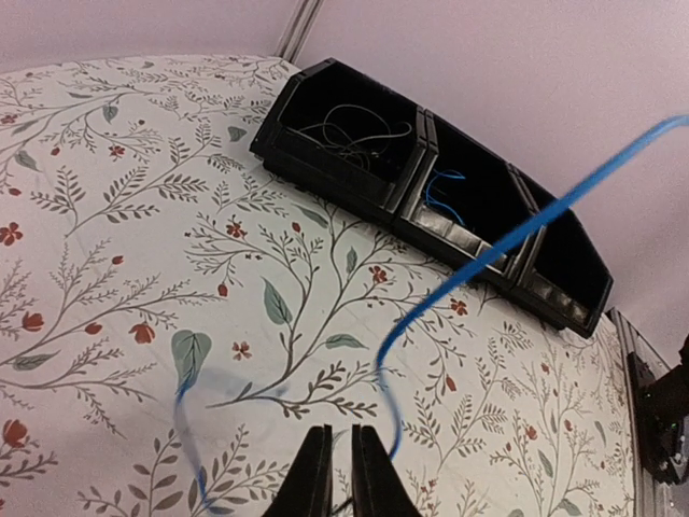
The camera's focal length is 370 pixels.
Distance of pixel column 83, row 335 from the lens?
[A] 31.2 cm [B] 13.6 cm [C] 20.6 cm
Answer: B
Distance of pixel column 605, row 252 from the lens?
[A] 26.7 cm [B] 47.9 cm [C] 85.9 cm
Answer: B
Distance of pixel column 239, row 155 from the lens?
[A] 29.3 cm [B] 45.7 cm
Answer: A
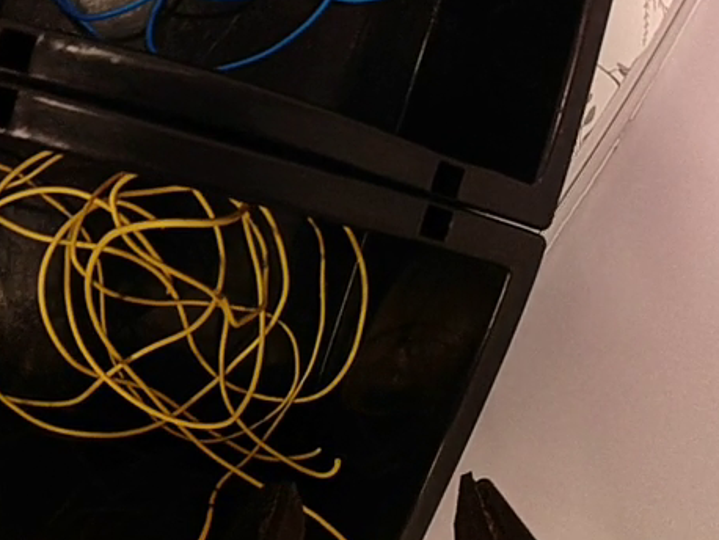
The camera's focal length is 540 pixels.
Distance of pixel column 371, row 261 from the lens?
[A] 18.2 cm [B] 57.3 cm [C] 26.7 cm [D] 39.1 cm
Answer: A
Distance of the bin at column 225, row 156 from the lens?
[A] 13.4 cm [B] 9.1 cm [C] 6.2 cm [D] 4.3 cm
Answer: B
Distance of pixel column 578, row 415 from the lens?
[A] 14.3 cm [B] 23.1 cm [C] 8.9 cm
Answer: B
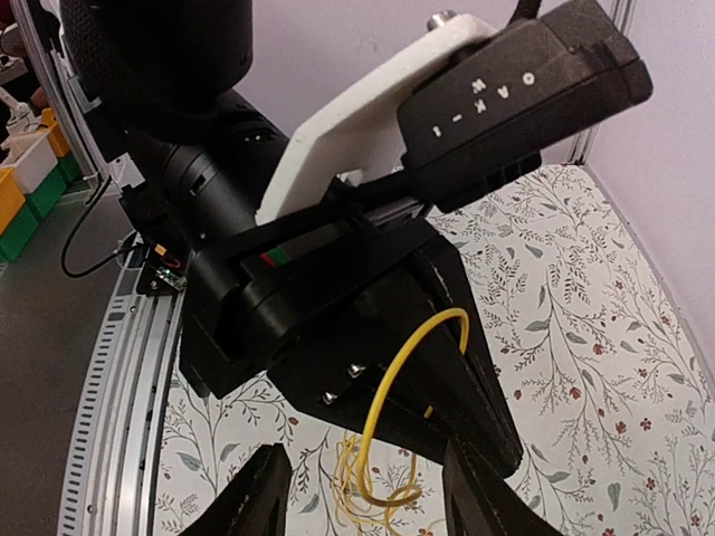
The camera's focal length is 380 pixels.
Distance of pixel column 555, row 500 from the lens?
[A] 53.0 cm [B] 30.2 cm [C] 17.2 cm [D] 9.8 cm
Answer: B
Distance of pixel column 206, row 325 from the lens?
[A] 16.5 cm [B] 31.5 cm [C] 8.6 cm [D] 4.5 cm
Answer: C
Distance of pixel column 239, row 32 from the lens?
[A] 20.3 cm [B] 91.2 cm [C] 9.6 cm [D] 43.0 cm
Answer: C
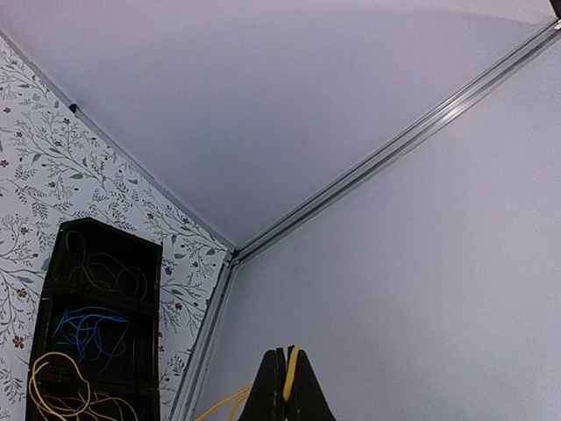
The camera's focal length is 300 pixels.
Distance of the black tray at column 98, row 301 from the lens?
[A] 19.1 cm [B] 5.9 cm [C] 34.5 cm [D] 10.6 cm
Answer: C
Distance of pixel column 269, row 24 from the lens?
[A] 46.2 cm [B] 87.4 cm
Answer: A
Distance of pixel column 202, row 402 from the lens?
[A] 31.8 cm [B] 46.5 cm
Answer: B
